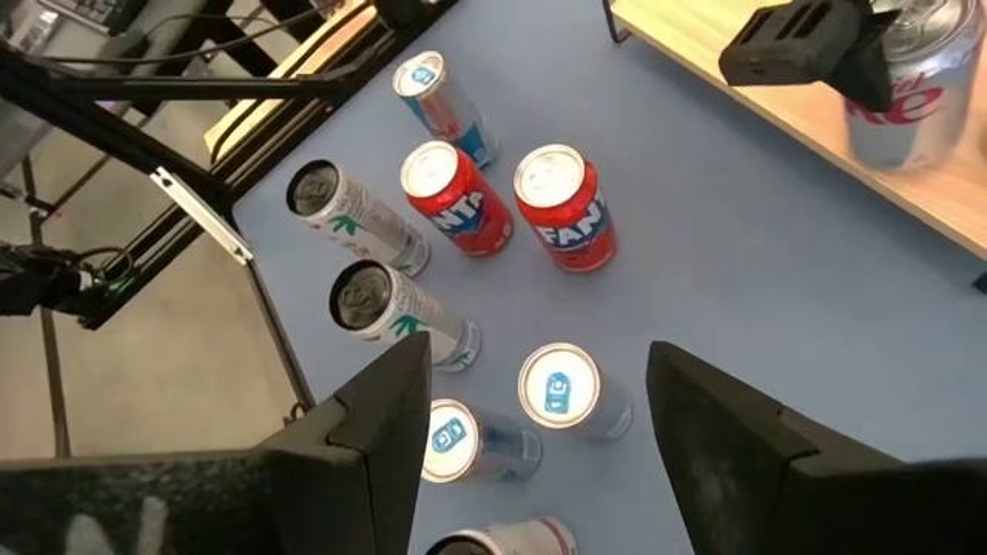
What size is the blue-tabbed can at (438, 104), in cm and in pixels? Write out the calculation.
Real size ≈ 12.9 cm
Opposite edges: (410, 60), (479, 167)
Size in the image = √((479 − 410)² + (167 − 60)²) = 127 px
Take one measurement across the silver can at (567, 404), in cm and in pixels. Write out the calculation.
Real size ≈ 4.5 cm
Opposite edges: (548, 426), (599, 370)
Size in the image = √((599 − 548)² + (426 − 370)²) = 76 px
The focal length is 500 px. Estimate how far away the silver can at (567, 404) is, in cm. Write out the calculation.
Distance = focal length × real size ÷ size in the image = 500 × 4.5 ÷ 76 = 29.6 cm
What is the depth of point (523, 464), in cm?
39.5
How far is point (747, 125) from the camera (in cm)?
46.1
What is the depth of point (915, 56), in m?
0.261
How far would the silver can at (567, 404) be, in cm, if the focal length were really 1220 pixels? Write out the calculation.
Distance = focal length × real size ÷ size in the image = 1220 × 4.5 ÷ 76 = 72.2 cm
